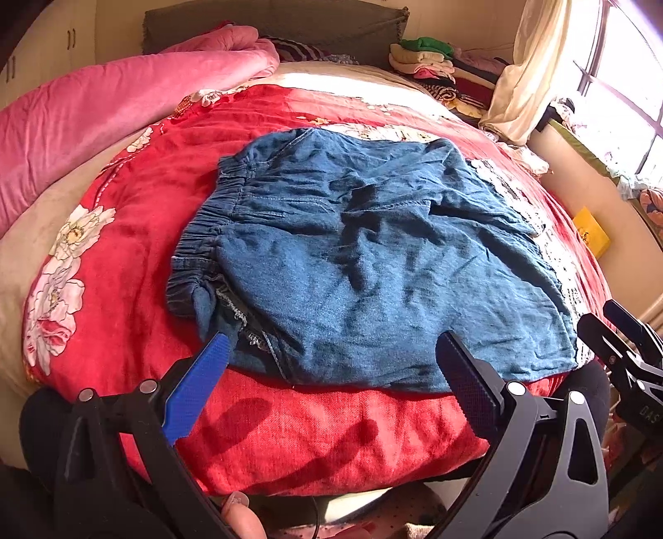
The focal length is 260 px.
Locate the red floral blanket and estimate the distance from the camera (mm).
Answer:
(137, 232), 197 mm

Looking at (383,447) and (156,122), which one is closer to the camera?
(383,447)

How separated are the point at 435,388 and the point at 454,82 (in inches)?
74.47

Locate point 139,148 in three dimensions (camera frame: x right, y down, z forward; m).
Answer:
(-0.309, -0.188, 0.297)

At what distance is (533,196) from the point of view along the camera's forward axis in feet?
1.311

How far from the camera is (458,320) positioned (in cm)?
18.7

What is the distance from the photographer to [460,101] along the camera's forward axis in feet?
4.298

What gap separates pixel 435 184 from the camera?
259 millimetres

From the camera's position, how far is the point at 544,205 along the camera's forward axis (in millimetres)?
385

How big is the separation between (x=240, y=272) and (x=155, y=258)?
3.89 inches

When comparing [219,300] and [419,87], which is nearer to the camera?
[219,300]

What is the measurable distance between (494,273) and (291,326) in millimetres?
213

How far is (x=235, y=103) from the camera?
0.448 metres

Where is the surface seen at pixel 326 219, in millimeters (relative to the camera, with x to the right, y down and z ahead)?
(-3, -39, 220)

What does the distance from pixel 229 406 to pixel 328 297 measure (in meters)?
0.102

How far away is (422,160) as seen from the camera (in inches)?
12.61

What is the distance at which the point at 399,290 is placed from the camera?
19.5cm

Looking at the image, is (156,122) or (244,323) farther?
(156,122)
